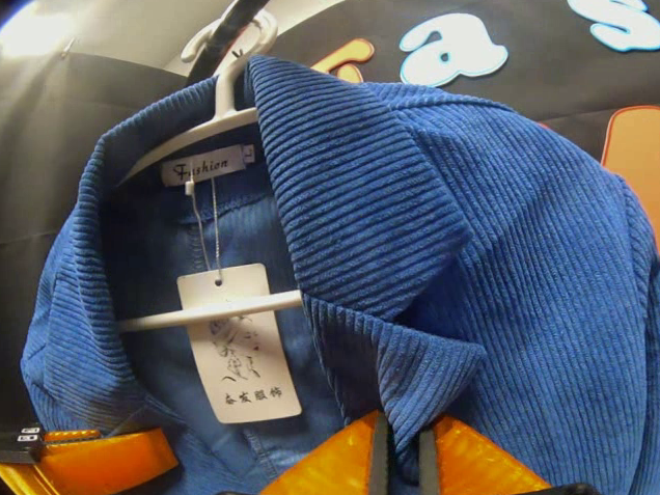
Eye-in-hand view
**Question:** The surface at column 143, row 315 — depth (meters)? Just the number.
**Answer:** 0.176

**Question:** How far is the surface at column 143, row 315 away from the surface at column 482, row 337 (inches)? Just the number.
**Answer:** 7.2

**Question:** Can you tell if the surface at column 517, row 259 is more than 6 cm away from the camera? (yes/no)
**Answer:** Yes.

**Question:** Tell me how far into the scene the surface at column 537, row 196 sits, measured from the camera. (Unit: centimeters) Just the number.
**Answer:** 12.2

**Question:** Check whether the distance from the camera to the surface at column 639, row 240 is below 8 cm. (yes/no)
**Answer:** No.

